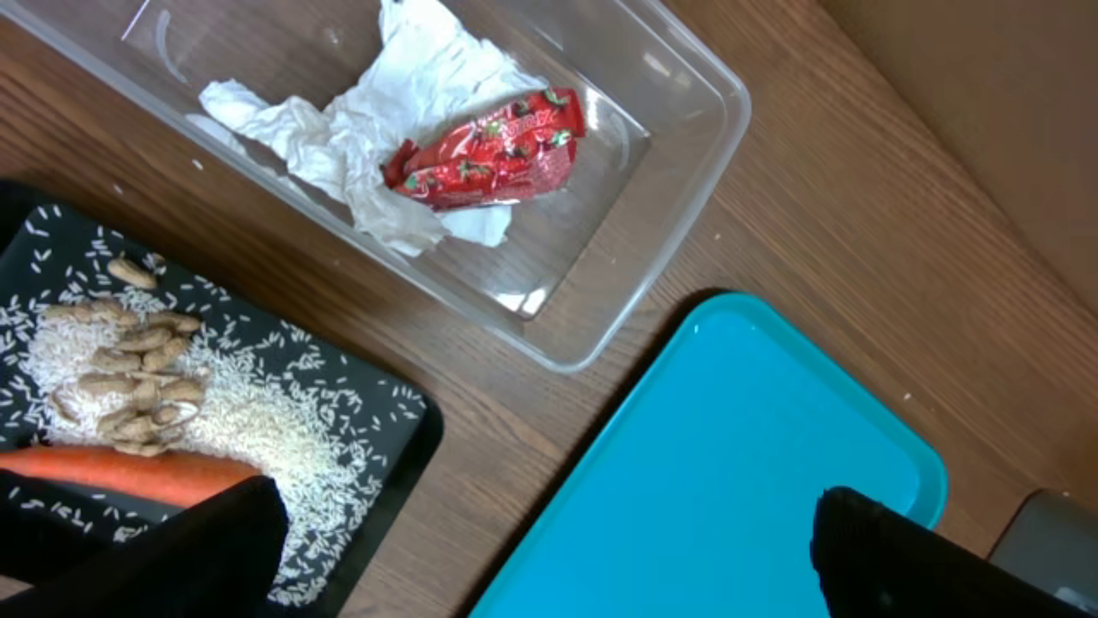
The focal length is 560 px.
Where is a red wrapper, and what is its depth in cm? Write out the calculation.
Location: (501, 160)
Edges: (397, 190), (583, 128)
Size in pixels = sqrt((583 - 397)**2 + (190 - 128)**2) = 196 px
Physical size ~ 11.2 cm
Distance = focal length * physical size / size in pixels = 560 * 11.2 / 196 = 32.0 cm
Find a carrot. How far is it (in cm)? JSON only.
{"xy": [177, 479], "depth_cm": 32.0}
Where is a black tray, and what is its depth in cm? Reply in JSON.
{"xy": [36, 215], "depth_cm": 30.2}
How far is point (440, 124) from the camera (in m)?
0.331
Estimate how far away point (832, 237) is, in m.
0.435
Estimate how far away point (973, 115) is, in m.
0.409
